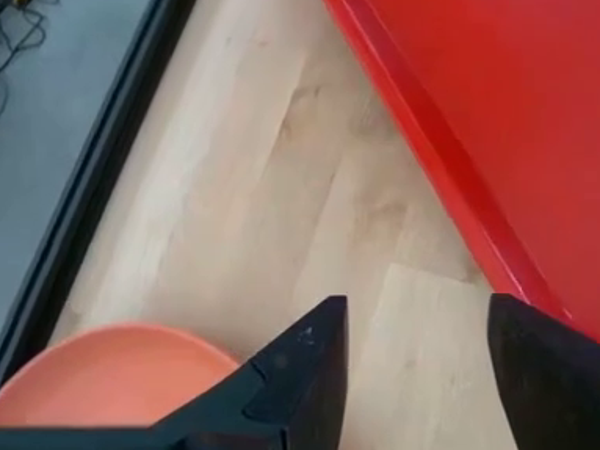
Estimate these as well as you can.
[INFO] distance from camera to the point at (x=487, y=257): 0.21 m
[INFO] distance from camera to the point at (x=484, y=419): 0.21 m
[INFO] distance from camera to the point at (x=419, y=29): 0.28 m
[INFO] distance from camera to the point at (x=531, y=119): 0.23 m
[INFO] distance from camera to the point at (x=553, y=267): 0.21 m
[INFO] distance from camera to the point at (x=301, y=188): 0.29 m
